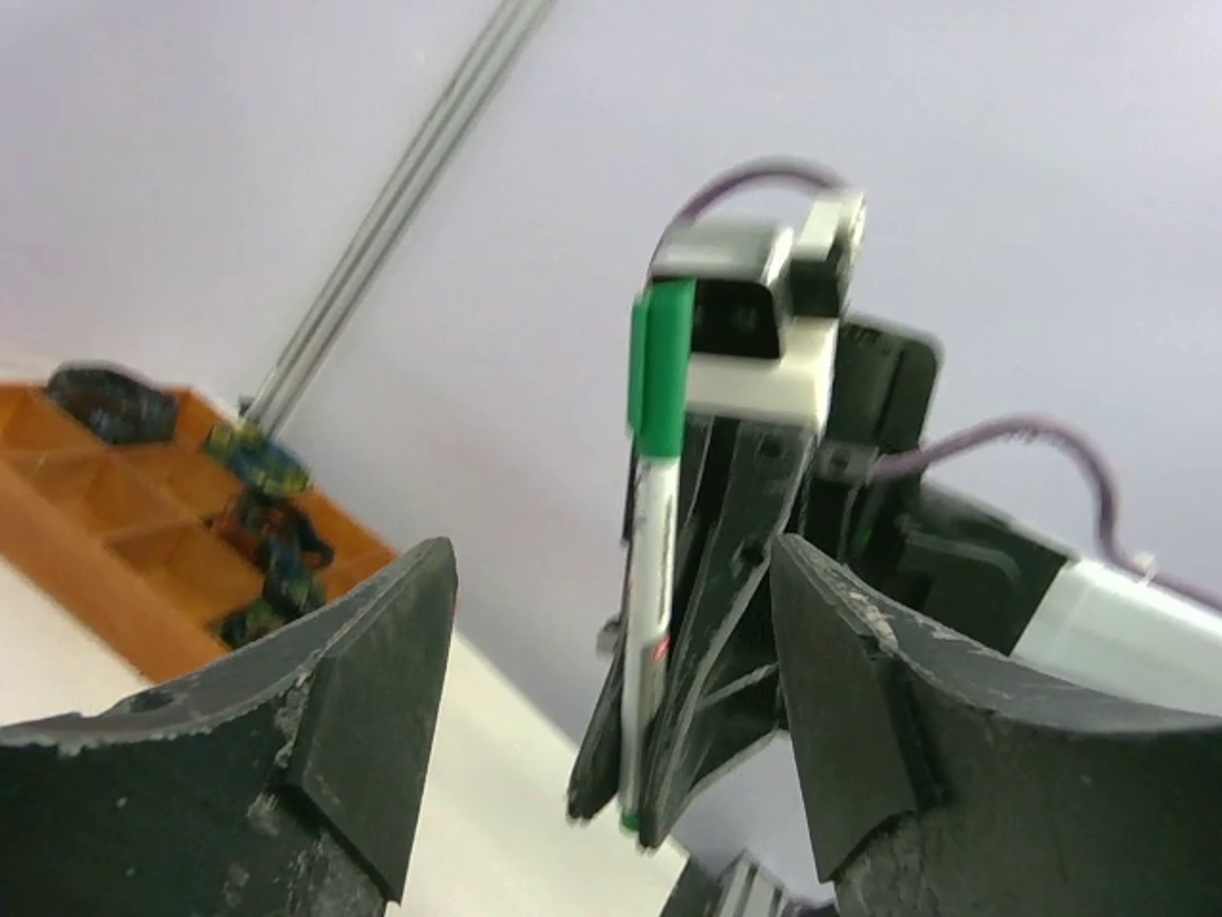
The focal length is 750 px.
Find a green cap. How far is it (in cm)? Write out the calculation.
Pixel: (663, 314)
Endpoints: (653, 458), (665, 282)
Apparent size = √((665 − 653)² + (458 − 282)²) = 176 px
Actual size ≈ 4.0 cm
Depth = focal length × actual size ÷ apparent size = 750 × 4.0 ÷ 176 = 17.0 cm
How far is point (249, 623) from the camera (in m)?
0.479
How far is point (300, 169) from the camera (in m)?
0.756
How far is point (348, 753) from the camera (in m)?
0.089
